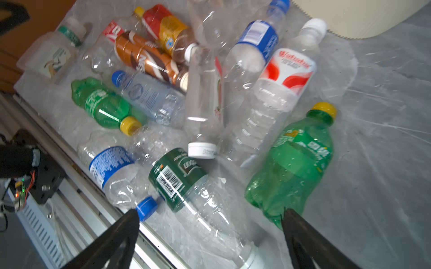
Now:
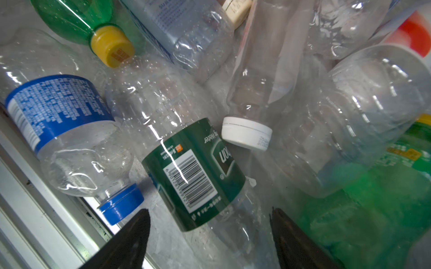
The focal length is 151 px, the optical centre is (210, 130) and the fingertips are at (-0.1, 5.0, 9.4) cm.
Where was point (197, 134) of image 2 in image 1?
[170, 156]
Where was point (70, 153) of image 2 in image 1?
[116, 184]
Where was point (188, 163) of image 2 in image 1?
[166, 172]
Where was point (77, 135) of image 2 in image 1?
[119, 175]
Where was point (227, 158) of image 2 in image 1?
[189, 166]
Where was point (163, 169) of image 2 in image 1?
[156, 179]
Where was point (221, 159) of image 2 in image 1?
[184, 167]
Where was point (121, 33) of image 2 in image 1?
[133, 118]
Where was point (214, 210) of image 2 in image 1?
[182, 192]
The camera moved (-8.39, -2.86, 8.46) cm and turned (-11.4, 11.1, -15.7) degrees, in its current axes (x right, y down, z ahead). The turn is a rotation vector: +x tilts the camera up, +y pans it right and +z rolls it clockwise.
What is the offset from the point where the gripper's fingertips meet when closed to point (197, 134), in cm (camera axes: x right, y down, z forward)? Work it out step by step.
Match in image 1: (170, 156)
Lens distortion: small
Without the rotation = (170, 156) rotated by (11.4, -11.1, 15.7) degrees = (135, 110)
Shift in x = 135 - 197 = -62 px
Pixels from centre = 135 - 210 = -75 px
Depth = (focal length × move right - pixels from centre × move ahead) / shift = (151 × (-8.39) - (-75) × 8.46) / (-62) = (-1266.89 - (-634.5)) / (-62) = -632.39 / (-62) = 10.2 cm
Right of the camera = (x - centre x) × depth / focal length = (197 - 210) × 10.2 / 151 = -0.9 cm
Down from the camera = (y - centre y) × depth / focal length = (134 - 130) × 10.2 / 151 = 0.3 cm
From the fingertips = (right, down, depth) - fingertips = (-0.9, 0.3, 10.2) - (-0.1, 5.0, 9.4) = (-0.8, -4.7, 0.8) cm
If I closed now, would that point be between the fingertips? no
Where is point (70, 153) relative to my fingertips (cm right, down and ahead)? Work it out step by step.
Match in image 1: (116, 184)
Lens distortion: small, but non-square pixels can throw off triangulation
Depth ≈ 10.7 cm
Right of the camera ≈ -10.0 cm
Down from the camera ≈ 1.5 cm
From the fingertips = (right, down, depth) - fingertips = (-10.0, 1.5, 10.7) - (-0.1, 5.0, 9.4) = (-9.9, -3.5, 1.3) cm
If I closed now, would that point be between the fingertips? no
